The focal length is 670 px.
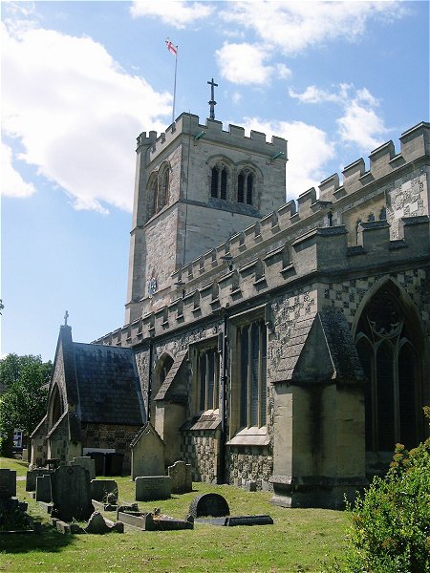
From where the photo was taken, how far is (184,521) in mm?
11094

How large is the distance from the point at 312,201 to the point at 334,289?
881 cm

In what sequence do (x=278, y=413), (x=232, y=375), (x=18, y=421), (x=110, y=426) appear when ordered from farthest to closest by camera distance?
(x=18, y=421)
(x=110, y=426)
(x=232, y=375)
(x=278, y=413)

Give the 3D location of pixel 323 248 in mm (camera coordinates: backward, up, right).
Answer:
(-14992, 848, 2438)

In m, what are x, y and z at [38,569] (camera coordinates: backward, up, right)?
(-7.61, -3.23, -2.01)

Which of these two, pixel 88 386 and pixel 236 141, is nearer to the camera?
pixel 88 386

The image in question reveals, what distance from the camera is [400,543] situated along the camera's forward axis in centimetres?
556

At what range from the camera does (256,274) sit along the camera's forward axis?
17828mm

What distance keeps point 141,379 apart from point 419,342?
13627 mm

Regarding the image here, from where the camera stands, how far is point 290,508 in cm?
1328

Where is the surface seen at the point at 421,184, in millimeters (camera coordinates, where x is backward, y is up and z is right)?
(-18297, 2791, 5674)

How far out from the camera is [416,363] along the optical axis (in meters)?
15.8

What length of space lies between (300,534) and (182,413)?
11.9 m

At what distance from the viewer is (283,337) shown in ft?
52.8

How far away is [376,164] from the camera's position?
20156mm

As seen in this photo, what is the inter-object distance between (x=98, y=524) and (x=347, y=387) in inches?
224

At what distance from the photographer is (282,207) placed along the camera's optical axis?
25.0 meters

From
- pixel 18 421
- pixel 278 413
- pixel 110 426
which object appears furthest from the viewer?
pixel 18 421

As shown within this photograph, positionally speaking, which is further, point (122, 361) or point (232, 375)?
point (122, 361)

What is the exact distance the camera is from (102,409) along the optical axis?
25.1 m

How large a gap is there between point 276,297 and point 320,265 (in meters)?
2.08

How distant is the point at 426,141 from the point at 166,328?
36.5 ft
